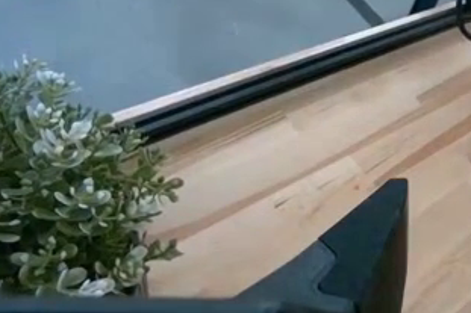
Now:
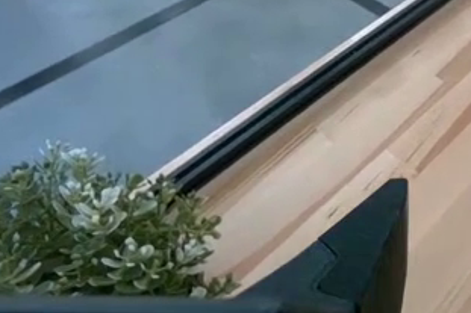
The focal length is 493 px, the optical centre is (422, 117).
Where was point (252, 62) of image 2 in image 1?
[230, 30]
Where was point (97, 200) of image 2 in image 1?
[65, 130]
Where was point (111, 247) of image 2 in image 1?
[65, 182]
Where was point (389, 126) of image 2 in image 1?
[359, 133]
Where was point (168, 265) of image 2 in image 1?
[119, 216]
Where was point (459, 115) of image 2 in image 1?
[428, 142]
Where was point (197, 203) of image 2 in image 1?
[160, 160]
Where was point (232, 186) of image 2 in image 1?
[187, 150]
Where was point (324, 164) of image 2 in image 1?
[286, 153]
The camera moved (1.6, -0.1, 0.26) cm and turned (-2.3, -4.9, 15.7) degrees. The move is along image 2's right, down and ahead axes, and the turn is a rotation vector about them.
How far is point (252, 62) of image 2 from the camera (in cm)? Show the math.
Same point in image 1: (230, 30)
Lens distortion: small
Without the rotation = (230, 30) rotated by (2.3, 4.9, -15.7) degrees = (257, 61)
Shift in x = 257 - 252 = 5 px, too small to triangulate
Depth by eye ≈ 172.4 cm
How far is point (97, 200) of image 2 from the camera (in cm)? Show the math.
Same point in image 1: (65, 130)
Lens distortion: small
Without the rotation = (65, 130) rotated by (2.3, 4.9, -15.7) degrees = (139, 195)
Shift in x = 139 - 97 = 42 px
Pixels from centre = 139 - 422 = -283 px
Depth = (focal length · move right - pixels from centre · move ahead) / shift = (493 · 1.6 - (-283) · 0.26) / 42 = (788.8 - (-73.58)) / 42 = 862.38 / 42 = 20.5 cm
